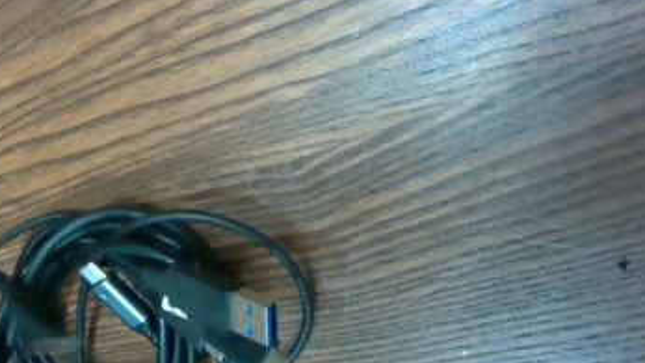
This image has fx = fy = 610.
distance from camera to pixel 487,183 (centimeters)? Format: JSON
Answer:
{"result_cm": 17.0}
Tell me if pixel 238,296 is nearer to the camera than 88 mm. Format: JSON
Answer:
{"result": false}
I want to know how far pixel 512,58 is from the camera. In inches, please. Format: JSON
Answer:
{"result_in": 6.4}
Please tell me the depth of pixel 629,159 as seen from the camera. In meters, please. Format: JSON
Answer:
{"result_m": 0.159}
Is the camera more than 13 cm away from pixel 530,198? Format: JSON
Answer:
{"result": true}
